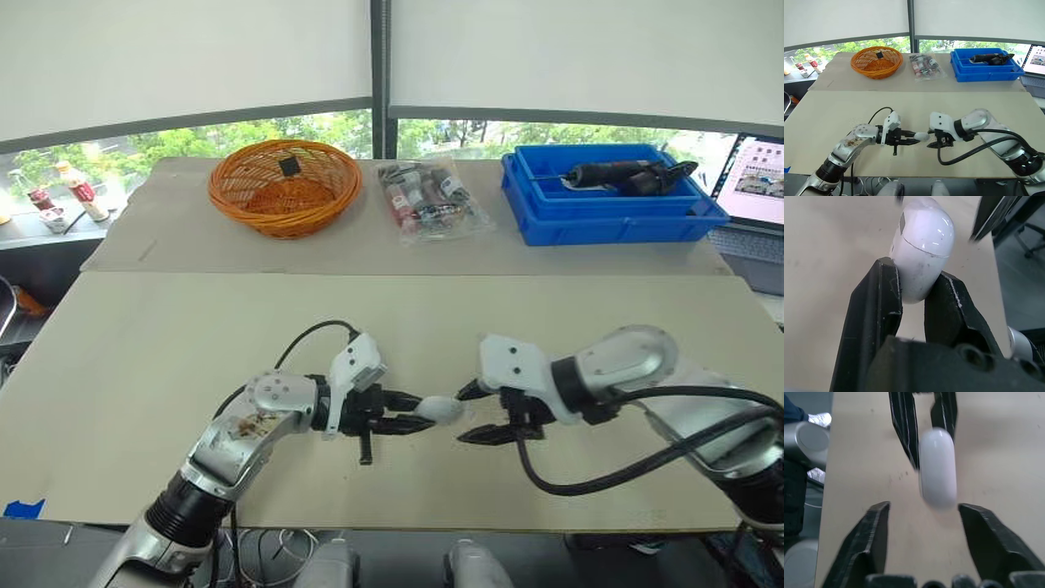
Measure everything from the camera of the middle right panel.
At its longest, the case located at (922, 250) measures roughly 41 mm.
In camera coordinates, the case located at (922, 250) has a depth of 75 mm.
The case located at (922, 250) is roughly 22 mm across.
